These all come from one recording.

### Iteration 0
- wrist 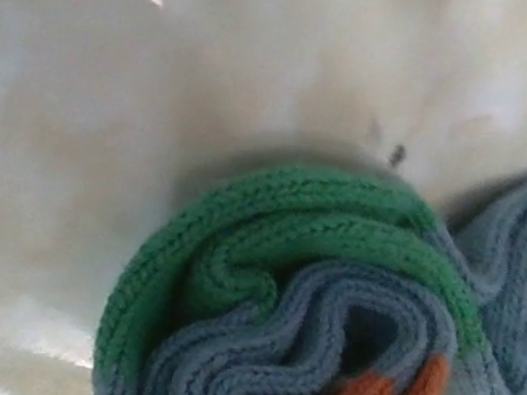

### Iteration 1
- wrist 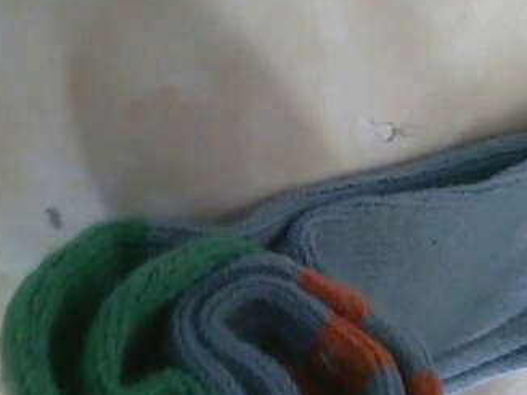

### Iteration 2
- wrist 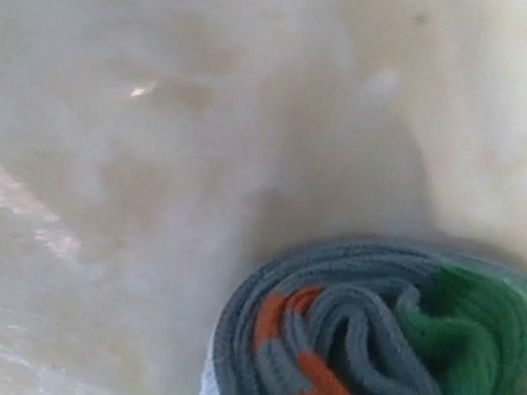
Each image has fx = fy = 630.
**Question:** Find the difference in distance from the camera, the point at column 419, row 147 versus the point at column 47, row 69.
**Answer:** About 2.8 centimeters

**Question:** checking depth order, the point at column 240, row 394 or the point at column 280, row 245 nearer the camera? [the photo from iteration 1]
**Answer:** The point at column 240, row 394

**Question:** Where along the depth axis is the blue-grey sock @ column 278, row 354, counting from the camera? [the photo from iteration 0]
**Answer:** About 7.3 centimeters

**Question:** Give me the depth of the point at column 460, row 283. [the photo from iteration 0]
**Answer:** About 8.3 centimeters

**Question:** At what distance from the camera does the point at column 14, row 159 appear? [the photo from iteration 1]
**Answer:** About 7.5 centimeters

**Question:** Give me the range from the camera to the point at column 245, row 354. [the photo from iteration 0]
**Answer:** About 7.2 centimeters

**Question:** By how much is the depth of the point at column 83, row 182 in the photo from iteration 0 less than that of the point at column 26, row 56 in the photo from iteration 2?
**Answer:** 2.1 centimeters

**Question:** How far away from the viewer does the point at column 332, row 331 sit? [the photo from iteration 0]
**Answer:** About 7.5 centimeters

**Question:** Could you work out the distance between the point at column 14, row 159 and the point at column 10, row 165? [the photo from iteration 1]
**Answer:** About 0.1 centimeters

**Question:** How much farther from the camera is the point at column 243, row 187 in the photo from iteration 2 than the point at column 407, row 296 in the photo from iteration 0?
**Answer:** 3.3 centimeters

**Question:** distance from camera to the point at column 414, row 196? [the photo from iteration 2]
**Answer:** About 12.5 centimeters

